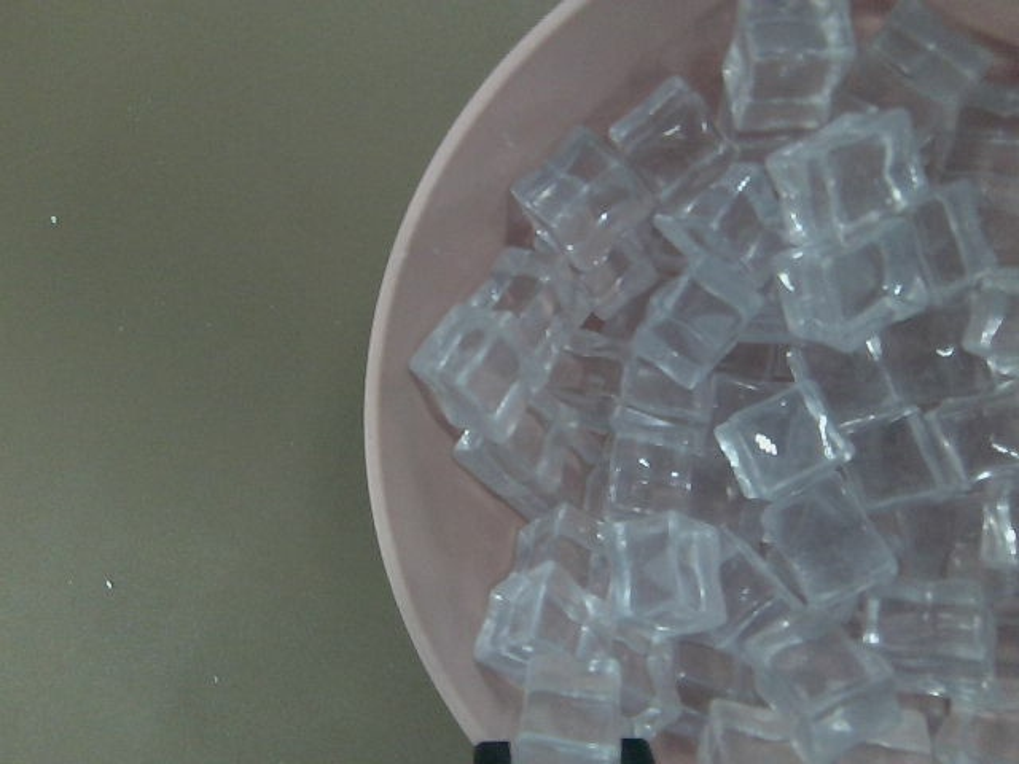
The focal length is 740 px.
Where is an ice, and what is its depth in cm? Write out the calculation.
Location: (790, 54)
Endpoints: (723, 66), (847, 66)
Size in pixels = 847 − 723 = 124 px
True size ≈ 3.4 cm
Distance = focal length × true size ÷ size in pixels = 740 × 3.4 ÷ 124 = 20.3 cm
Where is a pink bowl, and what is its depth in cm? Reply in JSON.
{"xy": [596, 56], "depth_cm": 18.8}
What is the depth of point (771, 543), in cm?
21.8
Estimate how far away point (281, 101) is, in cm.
28.3
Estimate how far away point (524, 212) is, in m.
0.211
